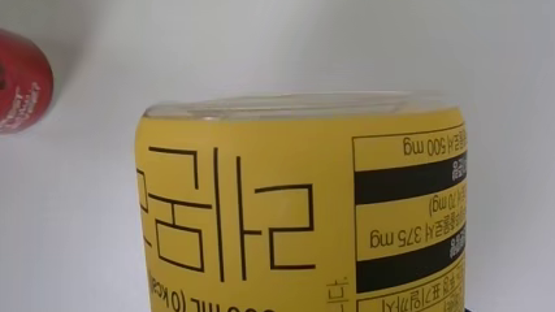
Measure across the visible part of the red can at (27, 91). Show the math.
Real size ≈ 4.3 cm
Endpoints: (27, 40), (27, 128)
Apparent size = 128 - 40 = 88 px
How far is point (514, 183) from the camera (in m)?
0.297
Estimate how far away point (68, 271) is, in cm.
26.9
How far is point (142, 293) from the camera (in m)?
0.274
